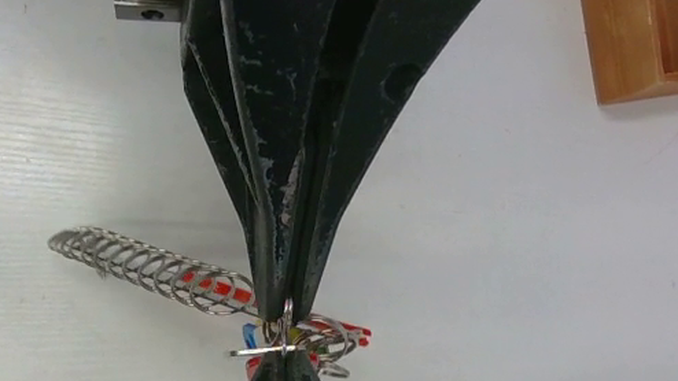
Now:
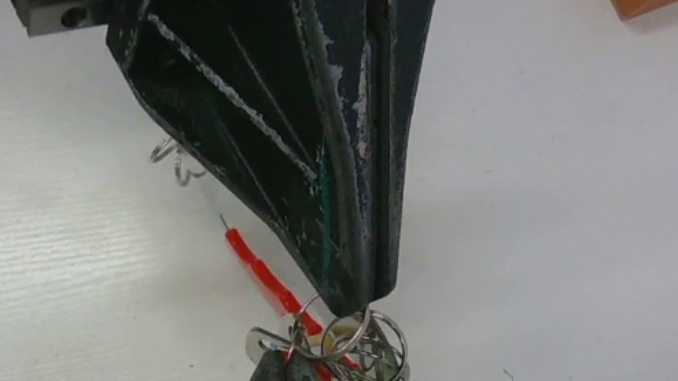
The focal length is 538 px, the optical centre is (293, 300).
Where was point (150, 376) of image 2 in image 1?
[126, 333]
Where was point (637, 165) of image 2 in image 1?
[579, 234]
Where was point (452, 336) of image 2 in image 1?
[395, 349]
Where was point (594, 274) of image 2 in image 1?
[522, 320]
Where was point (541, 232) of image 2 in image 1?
[488, 275]
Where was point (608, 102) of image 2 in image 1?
[570, 173]
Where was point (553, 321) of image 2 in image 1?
[479, 353]
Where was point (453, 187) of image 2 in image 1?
[427, 219]
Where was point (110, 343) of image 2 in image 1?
[95, 296]
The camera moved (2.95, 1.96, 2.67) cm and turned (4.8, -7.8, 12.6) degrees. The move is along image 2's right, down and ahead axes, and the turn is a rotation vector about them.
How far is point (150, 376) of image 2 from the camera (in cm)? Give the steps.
Match in image 1: (126, 333)
Lens distortion: small
Without the rotation = (126, 333) rotated by (-4.8, 7.8, -12.6) degrees = (217, 404)
Shift in x = 217 - 150 = 67 px
Pixels from centre = 217 - 293 = -76 px
Depth = (focal length × move right - pixels from centre × move ahead) / shift = (538 × 2.95 - (-76) × 2.67) / 67 = (1587.1 - (-202.92)) / 67 = 1790.02 / 67 = 26.7 cm
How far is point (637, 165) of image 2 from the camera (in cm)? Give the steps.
Match in image 1: (579, 234)
Lens distortion: small
Without the rotation = (579, 234) rotated by (-4.8, 7.8, -12.6) degrees = (657, 202)
Shift in y = 202 - 165 = 37 px
Pixels from centre = 202 - 300 = -98 px
Depth = (focal length × move down - pixels from centre × move ahead) / shift = (538 × 1.96 - (-98) × 2.67) / 37 = (1054.48 - (-261.66)) / 37 = 1316.14 / 37 = 35.6 cm
